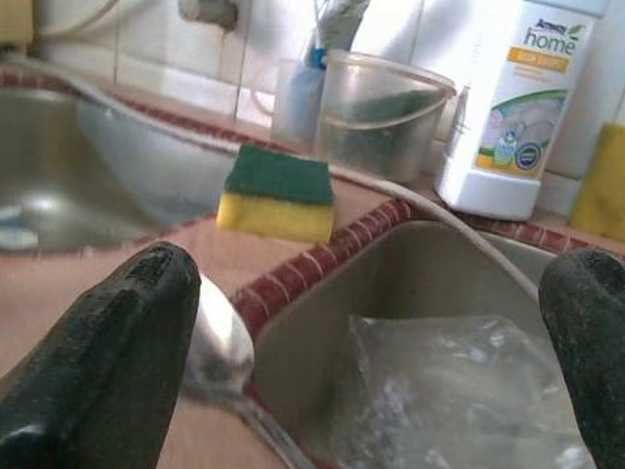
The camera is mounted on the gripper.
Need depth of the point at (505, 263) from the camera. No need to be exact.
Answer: Approx. 41 cm.
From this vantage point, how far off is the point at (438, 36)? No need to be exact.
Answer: Approx. 50 cm.
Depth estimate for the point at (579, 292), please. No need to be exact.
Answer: Approx. 9 cm.
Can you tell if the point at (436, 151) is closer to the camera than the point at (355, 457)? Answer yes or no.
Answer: No.
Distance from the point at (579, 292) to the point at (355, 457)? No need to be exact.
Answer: Approx. 27 cm.
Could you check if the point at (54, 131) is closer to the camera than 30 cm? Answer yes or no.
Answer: No.
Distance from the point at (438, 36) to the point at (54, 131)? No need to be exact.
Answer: Approx. 44 cm.
